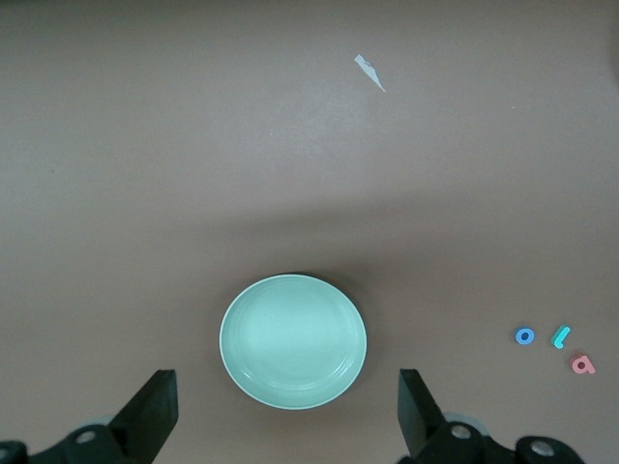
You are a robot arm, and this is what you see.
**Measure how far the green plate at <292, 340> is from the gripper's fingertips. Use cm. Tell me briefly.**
I'd put it at 37.4 centimetres.

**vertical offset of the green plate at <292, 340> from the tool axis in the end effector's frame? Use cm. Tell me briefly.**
Move the gripper 11.7 centimetres down.

